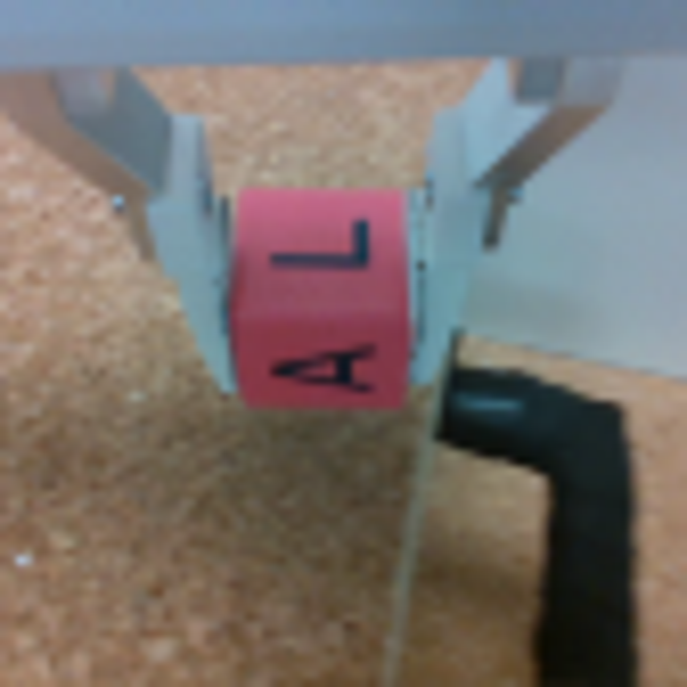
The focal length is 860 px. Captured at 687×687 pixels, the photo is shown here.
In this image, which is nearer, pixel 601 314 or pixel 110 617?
pixel 110 617

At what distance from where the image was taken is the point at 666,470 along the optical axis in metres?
0.479

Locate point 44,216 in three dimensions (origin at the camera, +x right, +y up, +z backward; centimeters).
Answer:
(-9.2, 3.9, -26.0)

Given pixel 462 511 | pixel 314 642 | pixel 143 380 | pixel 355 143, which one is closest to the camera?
pixel 314 642

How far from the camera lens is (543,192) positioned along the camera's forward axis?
46.4 centimetres

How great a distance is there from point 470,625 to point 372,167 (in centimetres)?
26.4

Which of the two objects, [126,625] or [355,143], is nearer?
[126,625]

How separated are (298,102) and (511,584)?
28.1 cm

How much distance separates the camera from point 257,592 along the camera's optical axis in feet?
0.639

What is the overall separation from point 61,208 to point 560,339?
0.339 m

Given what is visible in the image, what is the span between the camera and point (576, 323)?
51.2 cm

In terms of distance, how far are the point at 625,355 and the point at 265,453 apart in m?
0.355

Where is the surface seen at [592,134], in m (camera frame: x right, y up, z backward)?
(0.121, 0.106, -0.436)

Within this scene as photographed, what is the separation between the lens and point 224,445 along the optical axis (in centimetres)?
21.6

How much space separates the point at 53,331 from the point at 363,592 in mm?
110

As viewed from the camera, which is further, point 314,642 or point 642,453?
point 642,453

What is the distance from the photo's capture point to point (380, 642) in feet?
0.622

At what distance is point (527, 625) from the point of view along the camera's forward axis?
1.429ft

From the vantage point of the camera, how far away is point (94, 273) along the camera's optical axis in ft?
0.813

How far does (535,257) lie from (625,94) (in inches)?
4.10

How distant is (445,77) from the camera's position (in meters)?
0.296

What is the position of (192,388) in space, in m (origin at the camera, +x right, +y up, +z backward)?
(-0.042, -0.011, -0.225)

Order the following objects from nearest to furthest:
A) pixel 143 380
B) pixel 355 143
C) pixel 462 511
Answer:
pixel 143 380
pixel 355 143
pixel 462 511
